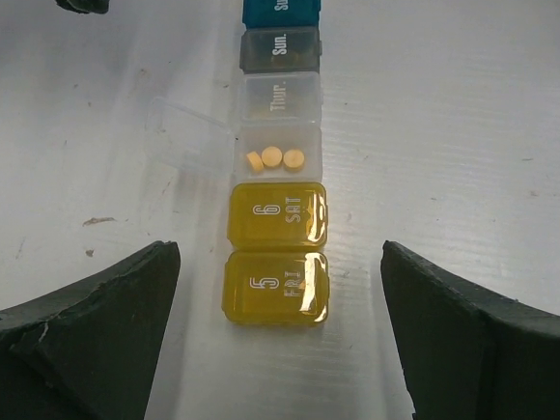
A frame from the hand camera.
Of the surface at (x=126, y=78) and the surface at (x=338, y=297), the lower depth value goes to the surface at (x=338, y=297).
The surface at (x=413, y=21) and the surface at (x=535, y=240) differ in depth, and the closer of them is the surface at (x=535, y=240).
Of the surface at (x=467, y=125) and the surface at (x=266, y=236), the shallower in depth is the surface at (x=266, y=236).
